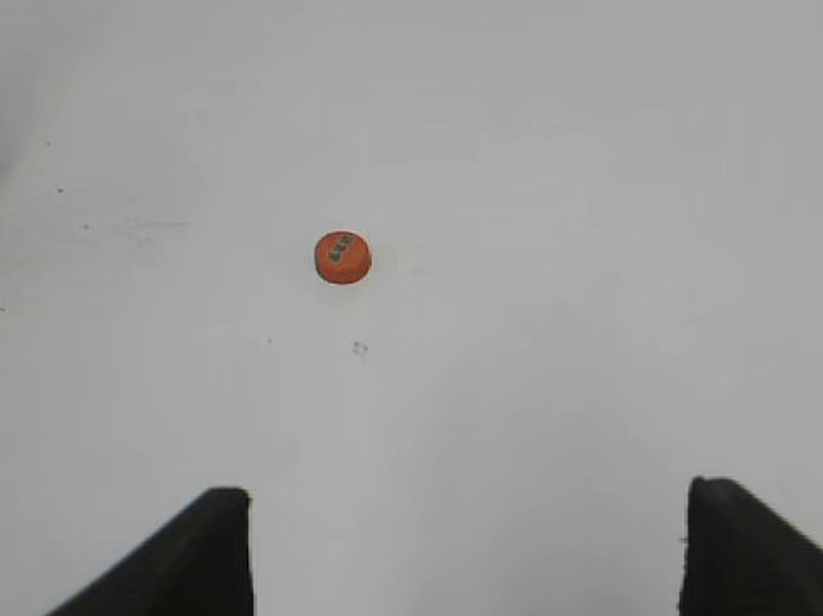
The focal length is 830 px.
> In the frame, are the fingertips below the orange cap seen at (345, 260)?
yes
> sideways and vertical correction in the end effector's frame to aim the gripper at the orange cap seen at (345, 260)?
left by 60 millimeters / down by 50 millimeters
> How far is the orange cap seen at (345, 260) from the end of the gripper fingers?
324 millimeters
